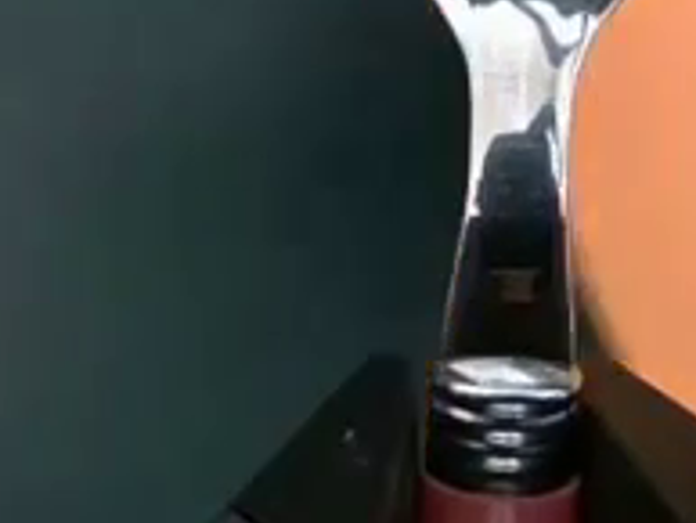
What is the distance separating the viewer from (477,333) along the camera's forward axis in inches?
3.72

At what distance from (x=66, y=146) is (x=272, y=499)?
11.6cm

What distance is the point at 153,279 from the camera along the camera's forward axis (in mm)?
184

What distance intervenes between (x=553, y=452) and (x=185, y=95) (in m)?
0.10

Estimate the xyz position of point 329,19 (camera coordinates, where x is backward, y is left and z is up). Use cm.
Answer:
(-17.5, 0.3, 3.7)

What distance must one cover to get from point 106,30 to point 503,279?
0.10 metres

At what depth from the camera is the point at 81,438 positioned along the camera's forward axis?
0.19m

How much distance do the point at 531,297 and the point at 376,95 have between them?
0.09 meters

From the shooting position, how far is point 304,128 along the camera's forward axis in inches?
7.05

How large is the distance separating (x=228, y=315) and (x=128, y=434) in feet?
0.09

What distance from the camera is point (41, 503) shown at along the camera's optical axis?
0.19 m

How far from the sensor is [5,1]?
0.17 m

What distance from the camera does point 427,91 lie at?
0.18 meters

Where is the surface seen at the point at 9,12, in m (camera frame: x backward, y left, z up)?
(-0.175, 0.051, 0.038)

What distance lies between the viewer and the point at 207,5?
0.17 metres

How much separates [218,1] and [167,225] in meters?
0.04

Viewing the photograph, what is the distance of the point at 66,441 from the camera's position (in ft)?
0.62

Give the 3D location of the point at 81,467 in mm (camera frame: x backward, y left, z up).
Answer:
(-191, 43, -33)
